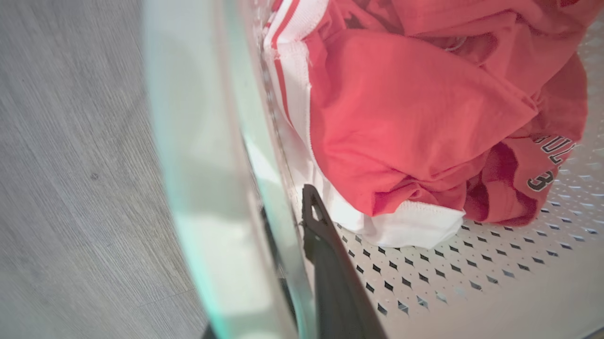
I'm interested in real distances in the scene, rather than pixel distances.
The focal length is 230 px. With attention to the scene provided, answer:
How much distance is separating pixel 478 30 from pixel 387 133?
0.239 ft

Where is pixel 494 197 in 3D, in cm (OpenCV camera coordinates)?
(14.3, 2.5, 16.6)

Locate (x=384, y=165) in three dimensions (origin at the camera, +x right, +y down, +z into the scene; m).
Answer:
(0.052, 0.002, 0.142)

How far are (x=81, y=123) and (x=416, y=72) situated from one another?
0.38 m

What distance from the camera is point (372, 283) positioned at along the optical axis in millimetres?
156

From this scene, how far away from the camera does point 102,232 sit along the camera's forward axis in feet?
1.10

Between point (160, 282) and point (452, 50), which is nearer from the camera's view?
point (452, 50)

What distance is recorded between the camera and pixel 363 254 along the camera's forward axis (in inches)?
6.77

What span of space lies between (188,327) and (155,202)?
262 mm

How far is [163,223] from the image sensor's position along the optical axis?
345 millimetres

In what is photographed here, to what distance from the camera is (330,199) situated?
14.6 cm

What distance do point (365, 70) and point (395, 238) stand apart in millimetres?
120

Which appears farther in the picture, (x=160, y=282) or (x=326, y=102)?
(x=160, y=282)

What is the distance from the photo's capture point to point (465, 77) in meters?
0.13

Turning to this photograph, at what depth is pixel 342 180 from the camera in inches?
5.32

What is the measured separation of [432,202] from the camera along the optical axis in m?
0.17

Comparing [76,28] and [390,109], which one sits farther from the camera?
[76,28]

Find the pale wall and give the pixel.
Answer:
(207, 179)
